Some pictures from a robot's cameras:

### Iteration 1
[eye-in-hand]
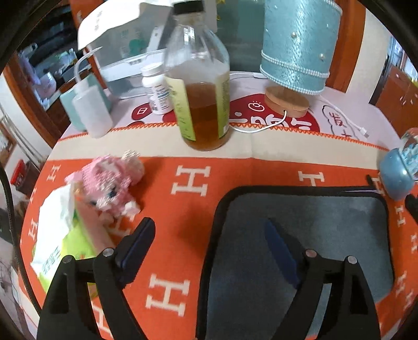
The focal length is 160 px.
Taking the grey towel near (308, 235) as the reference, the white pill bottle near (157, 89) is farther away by 3.7 inches.
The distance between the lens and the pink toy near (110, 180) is 5.8 inches.

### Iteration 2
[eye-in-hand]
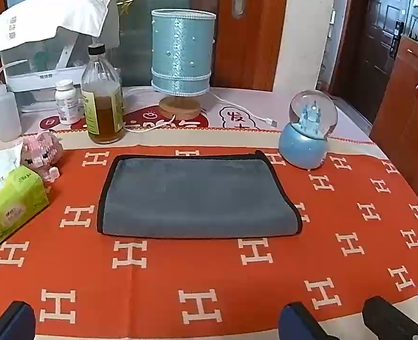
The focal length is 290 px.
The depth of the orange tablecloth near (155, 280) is 13.3 inches.
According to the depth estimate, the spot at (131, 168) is 19.1 inches from the camera.
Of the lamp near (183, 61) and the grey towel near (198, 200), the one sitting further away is the lamp.
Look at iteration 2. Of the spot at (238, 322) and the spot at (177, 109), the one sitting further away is the spot at (177, 109).
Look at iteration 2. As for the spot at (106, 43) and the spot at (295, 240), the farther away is the spot at (106, 43).
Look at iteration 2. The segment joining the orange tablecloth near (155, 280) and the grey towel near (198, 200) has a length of 5.7 inches.
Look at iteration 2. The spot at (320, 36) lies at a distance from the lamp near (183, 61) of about 20.3 inches.
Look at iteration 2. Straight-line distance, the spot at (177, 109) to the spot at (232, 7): 14.7 inches.
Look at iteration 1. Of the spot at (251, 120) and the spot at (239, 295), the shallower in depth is the spot at (239, 295).
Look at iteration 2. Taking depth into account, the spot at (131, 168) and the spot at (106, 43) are 16.6 inches apart.
